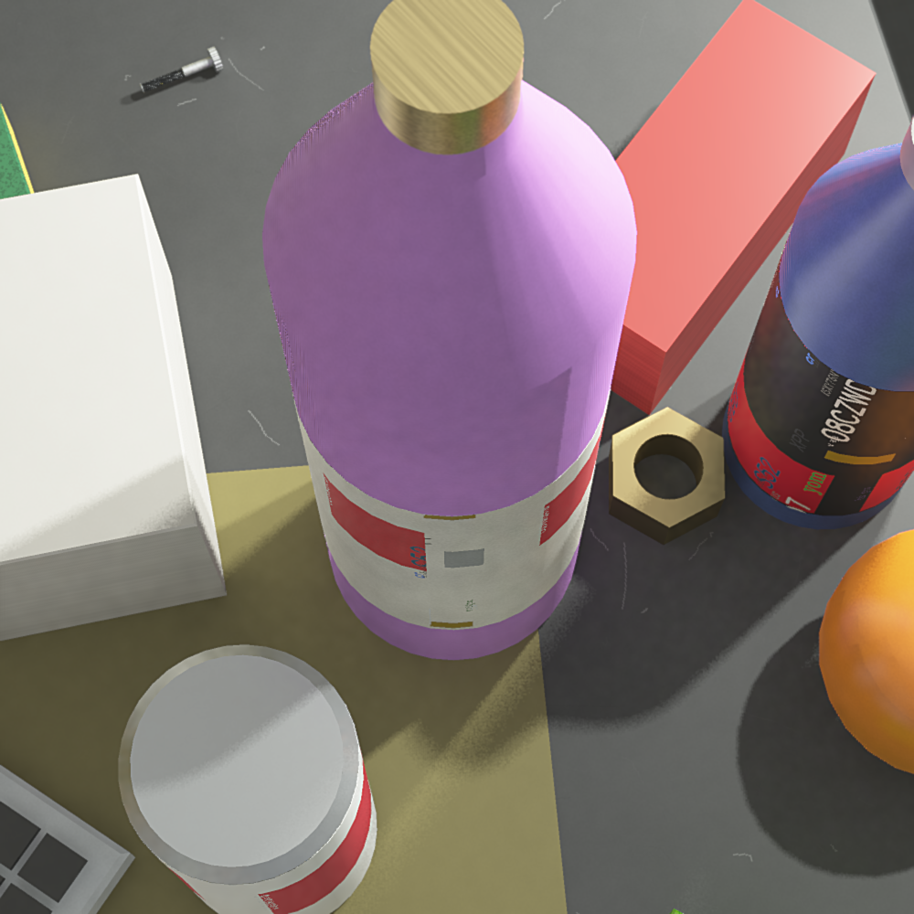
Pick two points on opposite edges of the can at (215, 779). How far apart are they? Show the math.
Real size ≈ 6.9 cm
Edges: (118, 779), (366, 779)
Size in pixels = 366 - 118 = 248 px
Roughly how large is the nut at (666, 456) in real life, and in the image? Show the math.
Real size ≈ 4.7 cm
Edges: (666, 408), (666, 543)
Size in pixels = 543 - 408 = 135 px
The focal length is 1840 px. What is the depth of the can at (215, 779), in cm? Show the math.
Distance from the camera = focal length · real size / size in pixels = 1840 · 6.9 / 248 = 51.2 cm
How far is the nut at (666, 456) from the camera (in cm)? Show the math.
Distance from the camera = focal length · real size / size in pixels = 1840 · 4.7 / 135 = 64.1 cm
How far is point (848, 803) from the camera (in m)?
0.618
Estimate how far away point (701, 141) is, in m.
0.642
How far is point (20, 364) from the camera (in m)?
0.589
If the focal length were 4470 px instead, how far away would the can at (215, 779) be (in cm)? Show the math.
Distance from the camera = focal length · real size / size in pixels = 4470 · 6.9 / 248 = 124.4 cm
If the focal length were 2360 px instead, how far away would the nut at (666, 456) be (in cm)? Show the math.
Distance from the camera = focal length · real size / size in pixels = 2360 · 4.7 / 135 = 82.2 cm
